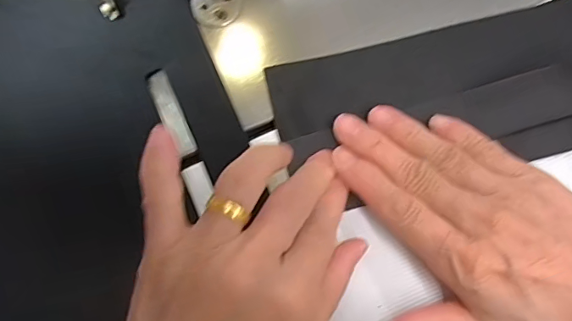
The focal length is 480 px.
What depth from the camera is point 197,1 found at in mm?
262

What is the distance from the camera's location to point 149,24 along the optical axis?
0.259 m

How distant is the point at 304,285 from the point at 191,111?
0.374 feet

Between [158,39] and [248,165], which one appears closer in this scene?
[248,165]

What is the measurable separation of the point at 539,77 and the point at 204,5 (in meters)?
0.182

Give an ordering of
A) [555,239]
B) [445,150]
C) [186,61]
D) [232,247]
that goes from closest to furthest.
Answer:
[232,247]
[555,239]
[445,150]
[186,61]

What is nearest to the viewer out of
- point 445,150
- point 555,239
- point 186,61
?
point 555,239

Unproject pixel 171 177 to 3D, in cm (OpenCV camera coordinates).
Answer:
(-4.1, 0.6, 18.1)

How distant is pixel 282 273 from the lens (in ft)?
0.578

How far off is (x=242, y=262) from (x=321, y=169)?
0.068 metres

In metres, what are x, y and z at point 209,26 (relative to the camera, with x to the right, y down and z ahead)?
(-0.040, -0.070, 0.260)

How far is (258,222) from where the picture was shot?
0.188m

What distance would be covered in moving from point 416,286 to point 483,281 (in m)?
0.038

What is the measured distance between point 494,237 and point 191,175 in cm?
14.3

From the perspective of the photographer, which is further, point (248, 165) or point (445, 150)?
point (445, 150)

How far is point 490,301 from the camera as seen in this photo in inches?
7.75

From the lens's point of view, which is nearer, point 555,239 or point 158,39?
point 555,239

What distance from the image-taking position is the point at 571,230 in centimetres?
20.0

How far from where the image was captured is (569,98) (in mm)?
243

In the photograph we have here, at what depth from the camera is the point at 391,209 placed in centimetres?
21.6

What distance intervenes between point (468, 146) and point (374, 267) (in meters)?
0.073

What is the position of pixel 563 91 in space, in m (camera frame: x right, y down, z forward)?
(0.145, -0.036, 0.244)

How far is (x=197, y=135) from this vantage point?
24.6 cm
